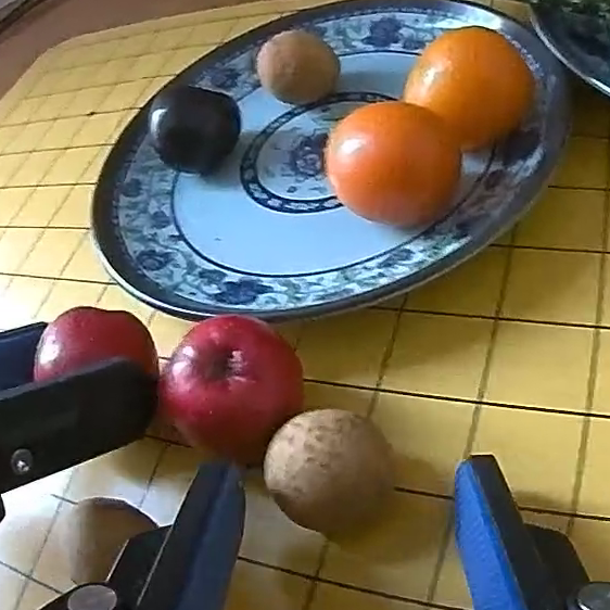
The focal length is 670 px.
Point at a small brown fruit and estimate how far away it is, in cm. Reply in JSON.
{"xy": [299, 65], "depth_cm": 20.3}
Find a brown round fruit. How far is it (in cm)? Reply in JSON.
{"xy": [329, 462], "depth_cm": 11.9}
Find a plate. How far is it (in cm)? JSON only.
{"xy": [256, 237], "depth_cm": 18.4}
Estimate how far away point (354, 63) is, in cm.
22.6
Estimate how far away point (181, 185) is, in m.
0.208
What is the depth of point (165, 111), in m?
0.195
